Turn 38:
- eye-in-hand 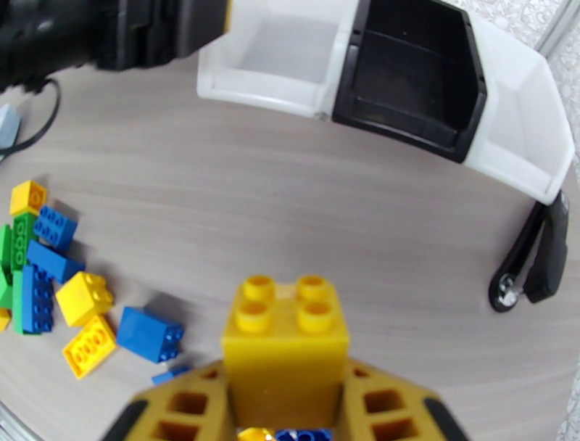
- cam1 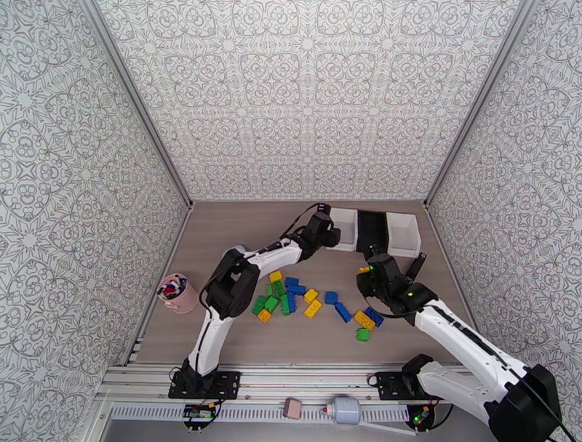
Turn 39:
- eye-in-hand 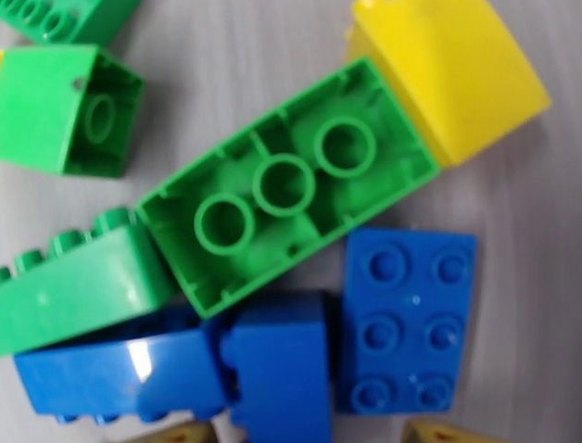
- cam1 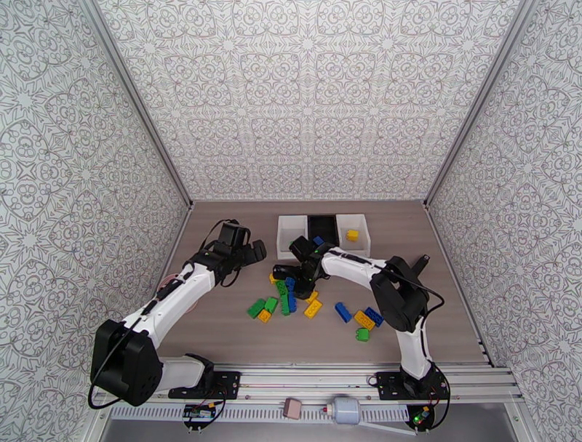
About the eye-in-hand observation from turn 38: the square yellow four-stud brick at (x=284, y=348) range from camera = 0.066 m.
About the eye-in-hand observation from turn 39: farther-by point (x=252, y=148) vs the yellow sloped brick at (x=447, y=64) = 0.021 m.
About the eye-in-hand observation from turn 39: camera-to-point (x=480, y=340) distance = 0.105 m.
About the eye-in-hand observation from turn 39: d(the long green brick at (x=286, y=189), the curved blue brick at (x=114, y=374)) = 0.061 m.
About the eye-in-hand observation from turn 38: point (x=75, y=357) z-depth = 0.197 m.
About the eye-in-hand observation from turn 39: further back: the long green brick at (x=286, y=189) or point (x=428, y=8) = The long green brick at (x=286, y=189).
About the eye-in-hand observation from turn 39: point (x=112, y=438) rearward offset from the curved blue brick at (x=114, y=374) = 0.035 m.
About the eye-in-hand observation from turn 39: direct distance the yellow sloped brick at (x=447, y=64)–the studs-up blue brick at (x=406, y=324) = 0.060 m.
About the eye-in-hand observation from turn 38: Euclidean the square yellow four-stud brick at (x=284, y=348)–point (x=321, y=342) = 0.009 m.
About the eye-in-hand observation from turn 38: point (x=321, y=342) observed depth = 0.066 m.
